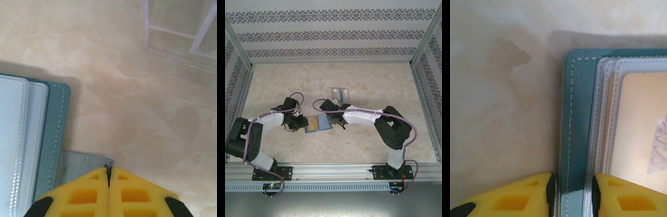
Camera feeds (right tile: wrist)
How far left/right, up/down and in/out from the fingertips is the open folding wallet seen at (578,116)? No need to be exact. Answer: Right by 0 centimetres, then up by 3 centimetres, then forward by 0 centimetres.
